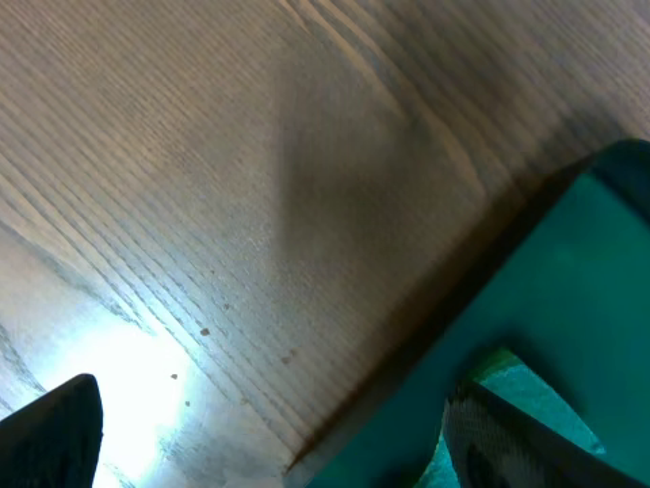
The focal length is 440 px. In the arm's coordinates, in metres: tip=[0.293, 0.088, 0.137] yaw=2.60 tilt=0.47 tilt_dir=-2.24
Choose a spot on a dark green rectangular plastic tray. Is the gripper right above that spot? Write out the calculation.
Dark green rectangular plastic tray: at (637, 258)
Spot straight below the gripper: (254, 309)
Offset right in the image ≈ 0.217 m
Offset up in the image ≈ 0.030 m
Image right, in the arm's axes = (cos(yaw), sin(yaw)) = (cos(2.60), sin(2.60)) = (-0.857, 0.516)
Image up, in the arm's axes = (-sin(yaw), cos(yaw)) = (-0.516, -0.857)
Move = offset right × image right + offset up × image up = 0.217 × (-0.857, 0.516) + 0.030 × (-0.516, -0.857) = (-0.201, 0.086) m
Target = tip + move = (0.293, 0.088) + (-0.201, 0.086) = (0.092, 0.174) m
Length of the move = √((-0.201)² + 0.086²) = 0.219 m
Lined up (within 0.02 m)? 0.219 ≥ 0.02, so no
